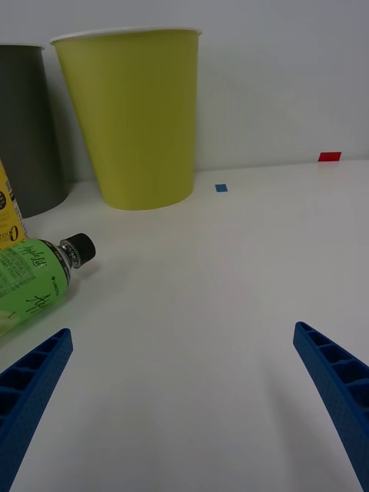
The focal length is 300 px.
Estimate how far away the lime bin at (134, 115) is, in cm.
38.5
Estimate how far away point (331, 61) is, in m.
0.52
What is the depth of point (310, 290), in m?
0.28
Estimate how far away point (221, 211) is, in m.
0.45
